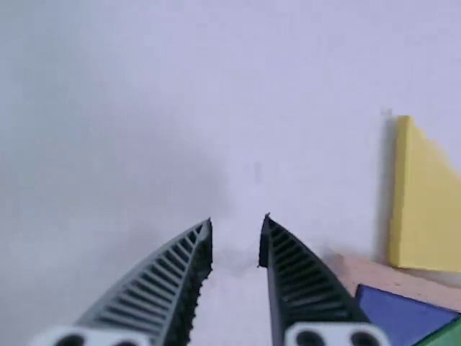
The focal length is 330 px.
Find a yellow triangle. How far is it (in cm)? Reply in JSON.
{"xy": [421, 209], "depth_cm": 14.7}
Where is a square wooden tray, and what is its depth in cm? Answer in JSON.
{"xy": [364, 272], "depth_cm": 14.0}
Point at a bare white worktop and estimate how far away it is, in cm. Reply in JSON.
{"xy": [130, 101], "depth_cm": 14.9}
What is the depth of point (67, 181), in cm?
14.9
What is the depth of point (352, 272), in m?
0.140
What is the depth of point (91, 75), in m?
0.148
